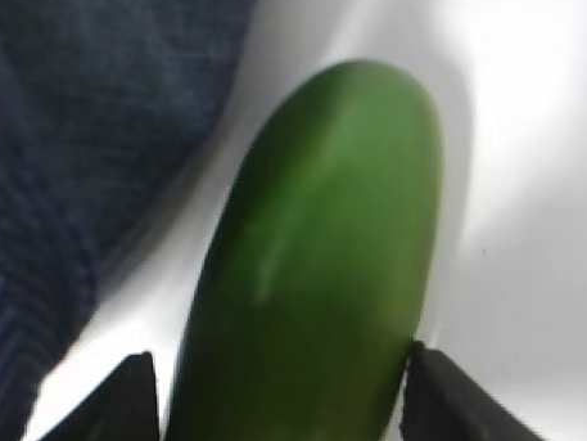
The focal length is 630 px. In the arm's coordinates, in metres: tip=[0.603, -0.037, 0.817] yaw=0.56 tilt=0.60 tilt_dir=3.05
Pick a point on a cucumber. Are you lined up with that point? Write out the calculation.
Cucumber: pixel (311, 307)
Where the gripper would land, going straight down: (281, 388)
Gap right in the image ~ 0.008 m
Gap up in the image ~ 0.017 m
Image right, in the arm's axes = (cos(yaw), sin(yaw)) = (cos(0.56), sin(0.56)) = (0.847, 0.531)
Image up, in the arm's axes = (-sin(yaw), cos(yaw)) = (-0.531, 0.847)
Move = gap right * image right + gap up * image up = 0.008 * (0.847, 0.531) + 0.017 * (-0.531, 0.847) = (-0.002, 0.019) m
Target = tip + move = (0.603, -0.037) + (-0.002, 0.019) = (0.601, -0.018) m
Distance to move = sqrt((-0.002)**2 + 0.019**2) = 0.019 m
Lined up (within 0.02 m)? 0.019 < 0.02, so yes
